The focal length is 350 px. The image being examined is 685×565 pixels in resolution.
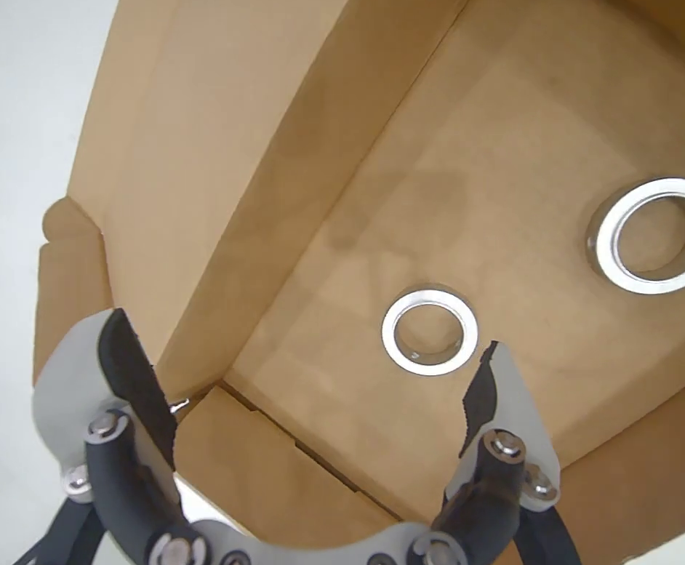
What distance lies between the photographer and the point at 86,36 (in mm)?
953

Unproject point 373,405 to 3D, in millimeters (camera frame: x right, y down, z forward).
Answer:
(21, 80, 222)

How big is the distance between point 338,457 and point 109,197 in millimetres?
310

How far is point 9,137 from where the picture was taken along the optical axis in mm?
1090

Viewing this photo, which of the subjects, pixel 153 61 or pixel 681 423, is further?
pixel 153 61

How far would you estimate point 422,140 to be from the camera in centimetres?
18.2

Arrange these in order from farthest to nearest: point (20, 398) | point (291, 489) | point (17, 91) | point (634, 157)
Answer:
point (20, 398) → point (17, 91) → point (291, 489) → point (634, 157)

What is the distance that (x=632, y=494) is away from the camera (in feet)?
0.526

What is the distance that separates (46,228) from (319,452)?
0.318m

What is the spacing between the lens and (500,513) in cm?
6.5

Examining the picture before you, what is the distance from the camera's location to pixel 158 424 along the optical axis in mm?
87

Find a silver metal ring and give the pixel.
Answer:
(390, 329)

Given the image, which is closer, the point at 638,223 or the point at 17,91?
the point at 638,223

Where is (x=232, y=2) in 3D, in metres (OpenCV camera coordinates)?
(-0.054, -0.139, 0.178)

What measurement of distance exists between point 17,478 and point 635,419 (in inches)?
111.73

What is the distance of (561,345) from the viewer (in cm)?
18.7

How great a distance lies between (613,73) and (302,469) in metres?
0.269

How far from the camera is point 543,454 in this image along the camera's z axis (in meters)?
0.082
